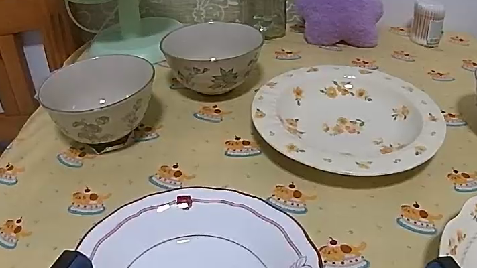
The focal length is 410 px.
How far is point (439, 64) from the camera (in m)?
0.598
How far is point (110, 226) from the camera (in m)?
0.299
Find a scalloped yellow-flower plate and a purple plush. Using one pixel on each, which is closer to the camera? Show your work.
Scalloped yellow-flower plate: at (336, 119), depth ≈ 46.1 cm
Purple plush: at (339, 4), depth ≈ 60.7 cm
Compare the depths: 46.1 < 60.7
Closer to the camera: scalloped yellow-flower plate
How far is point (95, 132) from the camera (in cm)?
38.2
